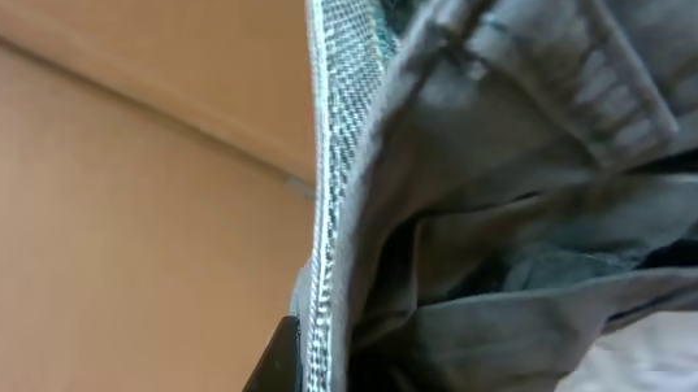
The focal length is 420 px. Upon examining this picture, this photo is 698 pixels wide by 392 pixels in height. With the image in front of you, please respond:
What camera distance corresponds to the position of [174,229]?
512mm

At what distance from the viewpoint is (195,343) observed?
0.503m

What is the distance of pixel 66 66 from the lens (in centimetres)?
44.0

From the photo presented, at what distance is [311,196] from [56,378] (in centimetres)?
37.8

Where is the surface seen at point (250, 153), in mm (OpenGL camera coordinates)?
(-131, 56, -554)

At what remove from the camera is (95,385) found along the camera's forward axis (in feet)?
1.421

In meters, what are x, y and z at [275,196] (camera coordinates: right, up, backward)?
(-0.106, -0.001, -0.608)

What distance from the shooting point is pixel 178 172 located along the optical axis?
1.725 ft

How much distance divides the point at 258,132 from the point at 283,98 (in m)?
0.096

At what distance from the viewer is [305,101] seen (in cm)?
38.7

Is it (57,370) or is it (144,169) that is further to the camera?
(144,169)

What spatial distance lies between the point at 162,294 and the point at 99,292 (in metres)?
0.068

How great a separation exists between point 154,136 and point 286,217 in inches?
8.28

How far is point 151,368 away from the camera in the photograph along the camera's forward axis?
0.468 metres

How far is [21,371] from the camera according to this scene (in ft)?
1.312

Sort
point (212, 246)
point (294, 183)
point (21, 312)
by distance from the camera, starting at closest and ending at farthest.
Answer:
point (21, 312) → point (212, 246) → point (294, 183)

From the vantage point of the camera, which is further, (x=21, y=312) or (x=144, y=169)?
(x=144, y=169)
